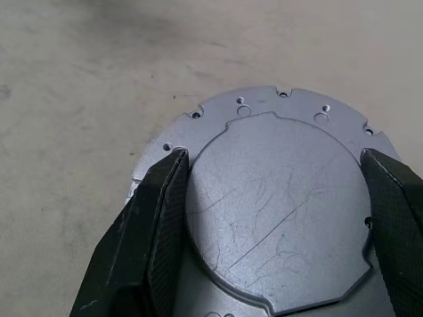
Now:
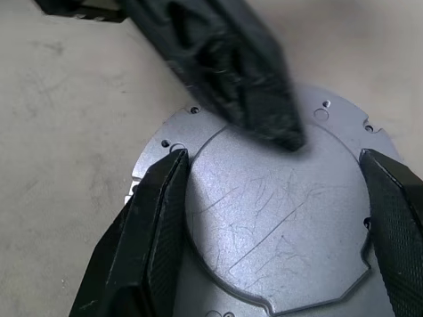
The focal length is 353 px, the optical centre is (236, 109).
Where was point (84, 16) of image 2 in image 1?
moved
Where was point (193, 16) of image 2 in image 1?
moved
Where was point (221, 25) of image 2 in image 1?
moved
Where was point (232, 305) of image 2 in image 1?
moved
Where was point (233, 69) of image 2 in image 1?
moved
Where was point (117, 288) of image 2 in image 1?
on the gripper
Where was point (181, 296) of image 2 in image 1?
on the gripper
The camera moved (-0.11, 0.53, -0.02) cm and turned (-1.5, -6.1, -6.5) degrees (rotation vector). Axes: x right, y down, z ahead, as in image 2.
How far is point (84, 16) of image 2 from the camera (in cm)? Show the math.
In image 1: it moved, so can't triangulate
Depth by eye: about 9.5 cm
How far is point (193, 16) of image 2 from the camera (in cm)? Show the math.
In image 1: it moved, so can't triangulate
Depth by eye: about 8.4 cm
